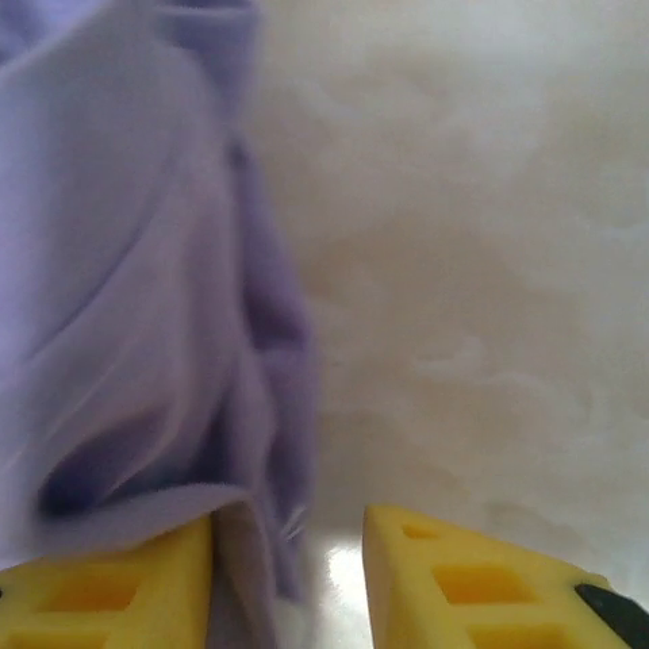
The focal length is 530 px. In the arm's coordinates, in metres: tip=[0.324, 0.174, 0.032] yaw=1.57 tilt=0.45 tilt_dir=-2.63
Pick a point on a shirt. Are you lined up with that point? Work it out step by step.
Shirt: pixel (57, 298)
Spot straight below the gripper: (304, 503)
Error right in the picture ≈ -0.031 m
Error up in the picture ≈ 0.041 m
Picture right, in the arm's axes = (cos(yaw), sin(yaw)) = (cos(1.57), sin(1.57)) = (0.001, 1.000)
Picture up, in the arm's axes = (-sin(yaw), cos(yaw)) = (-1.000, 0.001)
Move = error right × picture right + error up × picture up = -0.031 × (0.001, 1.000) + 0.041 × (-1.000, 0.001) = (-0.041, -0.031) m
Goal = tip + move = (0.324, 0.174) + (-0.041, -0.031) = (0.283, 0.143) m
Length of the move = √((-0.041)² + (-0.031)²) = 0.051 m
Lined up (within 0.02 m)? 0.051 ≥ 0.02, so no
